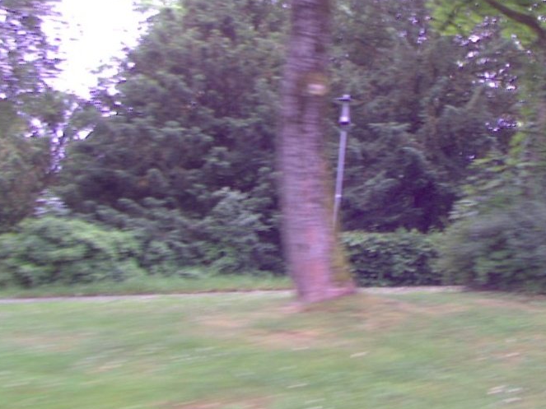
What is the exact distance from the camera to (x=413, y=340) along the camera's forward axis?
6.86 m

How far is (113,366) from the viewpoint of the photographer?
589cm

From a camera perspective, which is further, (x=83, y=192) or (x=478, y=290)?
(x=83, y=192)

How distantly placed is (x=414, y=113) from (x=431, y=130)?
8.28 ft

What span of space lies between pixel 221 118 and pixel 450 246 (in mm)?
11136

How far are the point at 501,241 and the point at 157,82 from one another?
13.8m

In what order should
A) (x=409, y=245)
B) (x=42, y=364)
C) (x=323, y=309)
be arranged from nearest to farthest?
(x=42, y=364) → (x=323, y=309) → (x=409, y=245)

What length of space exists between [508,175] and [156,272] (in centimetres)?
899

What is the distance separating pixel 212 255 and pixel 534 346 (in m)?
12.7

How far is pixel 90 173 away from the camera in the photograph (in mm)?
20963

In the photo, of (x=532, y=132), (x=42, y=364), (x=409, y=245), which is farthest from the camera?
(x=409, y=245)

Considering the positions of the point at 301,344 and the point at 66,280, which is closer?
the point at 301,344

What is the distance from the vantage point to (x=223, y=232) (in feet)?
62.6

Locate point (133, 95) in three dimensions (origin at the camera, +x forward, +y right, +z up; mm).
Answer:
(21355, -3499, 2642)

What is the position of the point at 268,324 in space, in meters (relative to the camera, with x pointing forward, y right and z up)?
(7.46, -0.03, -1.06)

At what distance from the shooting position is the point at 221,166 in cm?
2033

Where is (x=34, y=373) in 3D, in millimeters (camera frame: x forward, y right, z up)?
(5617, -1600, -1100)

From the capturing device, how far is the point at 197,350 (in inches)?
251

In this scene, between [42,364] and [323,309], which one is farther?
[323,309]

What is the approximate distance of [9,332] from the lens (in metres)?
7.11

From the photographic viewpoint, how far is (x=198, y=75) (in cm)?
2034

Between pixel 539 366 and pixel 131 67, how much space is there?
1768 centimetres

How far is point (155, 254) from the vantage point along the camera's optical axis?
59.0 ft
